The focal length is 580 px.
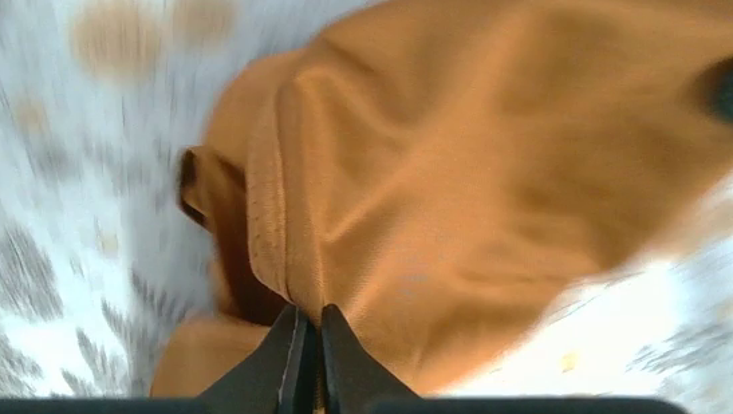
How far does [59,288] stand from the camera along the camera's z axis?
0.271 m

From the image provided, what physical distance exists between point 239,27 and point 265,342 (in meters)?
0.225

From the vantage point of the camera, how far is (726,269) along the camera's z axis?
441 mm

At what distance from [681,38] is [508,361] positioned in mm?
258

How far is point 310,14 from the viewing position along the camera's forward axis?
308mm

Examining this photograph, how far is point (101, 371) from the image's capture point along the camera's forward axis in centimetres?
28.1

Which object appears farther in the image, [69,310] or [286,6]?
[286,6]

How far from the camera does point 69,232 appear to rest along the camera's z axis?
0.889ft

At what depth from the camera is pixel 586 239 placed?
0.739 ft

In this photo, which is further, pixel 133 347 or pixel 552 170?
pixel 133 347

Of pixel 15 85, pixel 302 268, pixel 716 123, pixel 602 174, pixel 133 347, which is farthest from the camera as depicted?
pixel 133 347

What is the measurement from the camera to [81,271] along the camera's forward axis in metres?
0.274

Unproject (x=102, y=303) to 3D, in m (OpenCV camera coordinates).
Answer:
(-0.133, 0.049, 0.279)

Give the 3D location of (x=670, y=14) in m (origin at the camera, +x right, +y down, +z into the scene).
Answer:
(0.080, -0.051, 0.160)

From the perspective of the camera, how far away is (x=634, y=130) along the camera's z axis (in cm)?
18.7

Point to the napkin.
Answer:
[477,165]

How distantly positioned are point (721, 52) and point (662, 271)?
0.296 m

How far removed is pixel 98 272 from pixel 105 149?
0.061m
